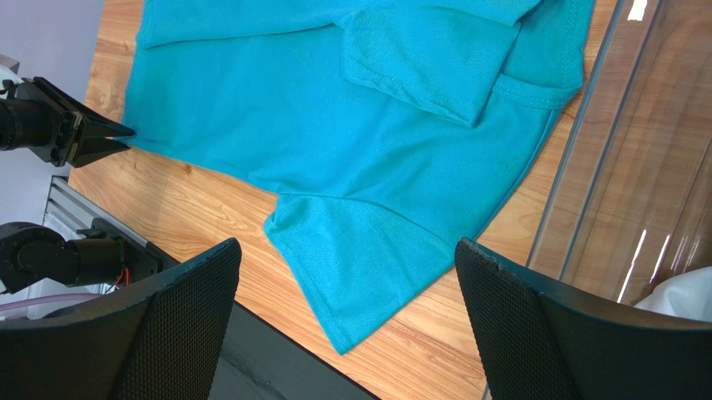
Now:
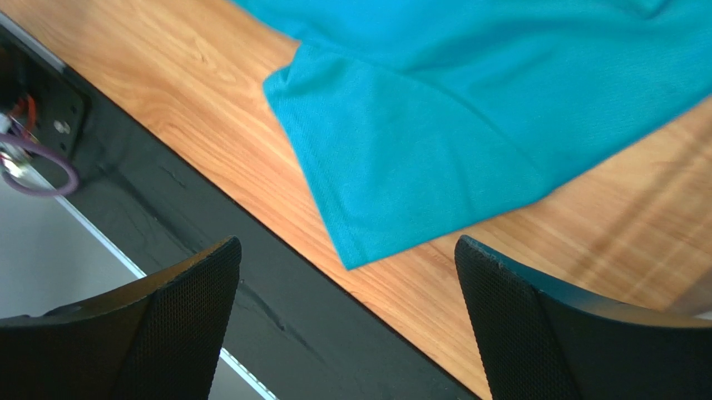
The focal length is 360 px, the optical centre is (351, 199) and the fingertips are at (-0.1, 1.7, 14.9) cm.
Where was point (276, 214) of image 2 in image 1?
[285, 319]
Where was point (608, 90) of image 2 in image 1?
[470, 175]
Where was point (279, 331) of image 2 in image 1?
out of view
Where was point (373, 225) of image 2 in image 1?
[351, 313]
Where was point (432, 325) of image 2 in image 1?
[412, 391]
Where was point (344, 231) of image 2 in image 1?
[331, 322]
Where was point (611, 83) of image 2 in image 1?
[470, 170]
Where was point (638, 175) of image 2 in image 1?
[514, 228]
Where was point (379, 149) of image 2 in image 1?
[342, 254]
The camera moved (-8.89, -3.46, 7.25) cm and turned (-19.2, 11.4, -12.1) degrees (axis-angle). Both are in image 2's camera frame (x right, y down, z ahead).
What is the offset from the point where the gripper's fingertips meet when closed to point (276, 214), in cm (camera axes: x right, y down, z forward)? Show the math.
Same point in image 1: (285, 319)
Lens distortion: small
With the camera's turn undone = (285, 319) rotated by (19.2, -11.4, 12.1) degrees = (200, 174)
Disparity in x = 200 − 276 = -76 px
Pixels from centre = 200 − 351 = -151 px
Depth = (focal length × move right − pixels from centre × move ahead) ÷ disparity = (360 × (-8.89) − (-151) × 7.25) ÷ (-76) = (-3200.4 − (-1094.75)) ÷ (-76) = -2105.65 ÷ (-76) = 27.7 cm
Right of the camera = (x − centre x) × depth ÷ focal length = (276 − 351) × 27.7 ÷ 360 = -5.8 cm
Down from the camera = (y − centre y) × depth ÷ focal length = (214 − 199) × 27.7 ÷ 360 = 1.2 cm
Offset = (right, down, depth) − fingertips = (-5.8, 1.2, 27.7) − (-0.1, 1.7, 14.9) = (-5.7, -0.5, 12.8) cm
Would the fingertips close on that exact spot? no
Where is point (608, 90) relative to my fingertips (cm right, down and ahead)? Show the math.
Same point in image 1: (470, 175)
Lens distortion: small
With the camera's turn undone = (470, 175) rotated by (19.2, -11.4, 12.1) degrees = (415, 71)
Disparity in x = 415 − 608 = -193 px
Pixels from centre = 415 − 351 = 64 px
Depth = (focal length × move right − pixels from centre × move ahead) ÷ disparity = (360 × (-8.89) − 64 × 7.25) ÷ (-193) = (-3200.4 − 464) ÷ (-193) = -3664.4 ÷ (-193) = 19.0 cm
Right of the camera ≈ 13.8 cm
Down from the camera ≈ -5.8 cm
Offset = (right, down, depth) − fingertips = (13.8, -5.8, 19.0) − (-0.1, 1.7, 14.9) = (13.9, -7.5, 4.1) cm
Would the fingertips close on that exact spot? no
